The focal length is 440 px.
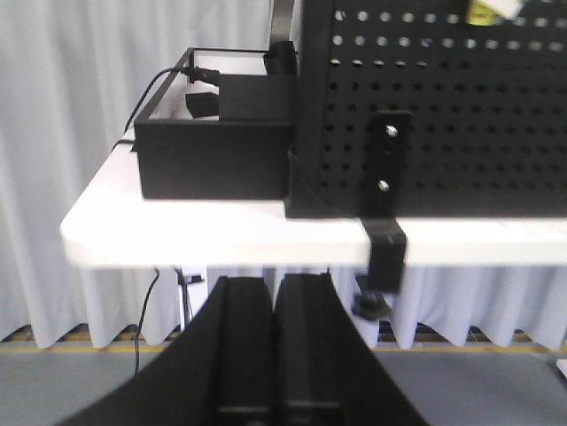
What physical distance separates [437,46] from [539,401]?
50.83 inches

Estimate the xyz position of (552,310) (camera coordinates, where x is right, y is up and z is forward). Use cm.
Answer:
(83.9, -34.8, 132.7)

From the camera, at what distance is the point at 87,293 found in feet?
3.999

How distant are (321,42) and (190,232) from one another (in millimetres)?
176

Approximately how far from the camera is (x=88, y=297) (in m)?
1.224

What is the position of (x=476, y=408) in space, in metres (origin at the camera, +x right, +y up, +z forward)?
(0.549, -0.580, 1.194)

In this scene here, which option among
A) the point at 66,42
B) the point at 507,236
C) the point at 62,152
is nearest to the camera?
the point at 507,236

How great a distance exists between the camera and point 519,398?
1.230 m

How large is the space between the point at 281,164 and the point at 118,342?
3.858 feet

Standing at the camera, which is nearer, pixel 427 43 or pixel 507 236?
pixel 427 43

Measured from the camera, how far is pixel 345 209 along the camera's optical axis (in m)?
0.366

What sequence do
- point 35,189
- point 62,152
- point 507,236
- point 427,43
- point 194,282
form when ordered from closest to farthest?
point 427,43
point 507,236
point 194,282
point 62,152
point 35,189

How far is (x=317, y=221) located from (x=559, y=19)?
0.230 m

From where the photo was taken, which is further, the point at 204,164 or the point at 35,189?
the point at 35,189

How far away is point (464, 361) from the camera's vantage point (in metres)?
1.340

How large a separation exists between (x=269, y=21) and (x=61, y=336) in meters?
1.118

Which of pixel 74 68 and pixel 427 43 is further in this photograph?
pixel 74 68

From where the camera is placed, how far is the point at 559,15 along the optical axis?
12.35 inches

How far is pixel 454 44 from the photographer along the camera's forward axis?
0.315 metres

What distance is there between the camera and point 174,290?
51.52 inches

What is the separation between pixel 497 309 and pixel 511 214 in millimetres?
1124

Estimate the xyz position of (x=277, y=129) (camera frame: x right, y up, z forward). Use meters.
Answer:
(0.004, 0.055, 0.367)

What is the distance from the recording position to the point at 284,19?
0.780 m
